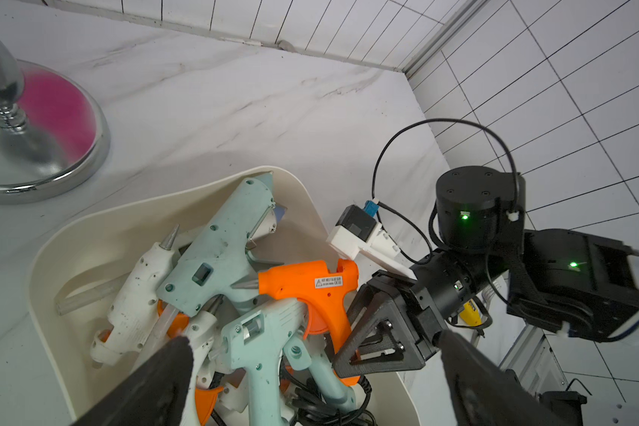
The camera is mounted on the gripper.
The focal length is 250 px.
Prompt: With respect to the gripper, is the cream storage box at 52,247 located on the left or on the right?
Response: left

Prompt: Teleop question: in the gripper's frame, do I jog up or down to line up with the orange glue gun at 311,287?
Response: down

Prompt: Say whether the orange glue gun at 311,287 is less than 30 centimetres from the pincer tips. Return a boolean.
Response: true

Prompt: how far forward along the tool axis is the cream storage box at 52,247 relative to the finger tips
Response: 10 centimetres

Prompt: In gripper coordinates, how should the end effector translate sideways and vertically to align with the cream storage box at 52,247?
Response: 20 centimetres to the left and 3 centimetres down

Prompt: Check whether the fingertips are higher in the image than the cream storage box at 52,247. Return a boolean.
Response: false

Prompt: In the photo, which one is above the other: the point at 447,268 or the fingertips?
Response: the point at 447,268

